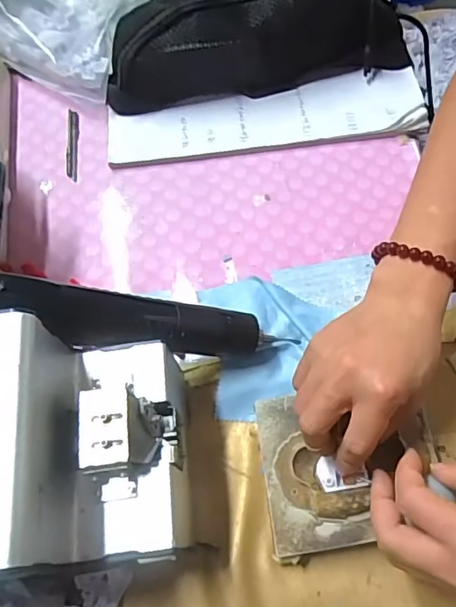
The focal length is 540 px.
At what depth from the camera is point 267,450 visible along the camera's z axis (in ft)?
1.185

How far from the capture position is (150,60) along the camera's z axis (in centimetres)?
50.8

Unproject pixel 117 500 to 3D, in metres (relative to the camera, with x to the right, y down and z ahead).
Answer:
(-0.061, 0.112, 0.306)

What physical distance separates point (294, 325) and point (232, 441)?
0.101 metres

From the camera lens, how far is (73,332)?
0.344 metres

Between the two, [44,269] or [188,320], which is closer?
[188,320]

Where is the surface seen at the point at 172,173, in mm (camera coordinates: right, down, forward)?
(-49, -119, 511)

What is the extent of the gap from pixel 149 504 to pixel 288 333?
0.562 ft

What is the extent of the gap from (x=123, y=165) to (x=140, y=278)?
12.1cm

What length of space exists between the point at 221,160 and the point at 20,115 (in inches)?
8.76

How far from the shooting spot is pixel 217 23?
0.484 m

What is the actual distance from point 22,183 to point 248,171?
214 mm

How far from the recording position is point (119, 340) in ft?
1.155

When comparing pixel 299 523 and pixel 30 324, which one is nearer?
pixel 30 324

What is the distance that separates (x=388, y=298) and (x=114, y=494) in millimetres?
197

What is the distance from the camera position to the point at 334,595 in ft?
1.108

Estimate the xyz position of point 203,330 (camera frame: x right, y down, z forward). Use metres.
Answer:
(-0.015, 0.019, 0.372)

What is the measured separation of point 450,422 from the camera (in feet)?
1.242

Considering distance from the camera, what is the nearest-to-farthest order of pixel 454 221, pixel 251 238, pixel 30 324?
pixel 30 324 → pixel 454 221 → pixel 251 238

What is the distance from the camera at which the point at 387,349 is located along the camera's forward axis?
0.295 m

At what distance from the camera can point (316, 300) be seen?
1.417 ft

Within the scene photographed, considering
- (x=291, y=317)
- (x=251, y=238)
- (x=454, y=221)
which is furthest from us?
(x=251, y=238)

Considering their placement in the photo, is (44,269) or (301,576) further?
(44,269)
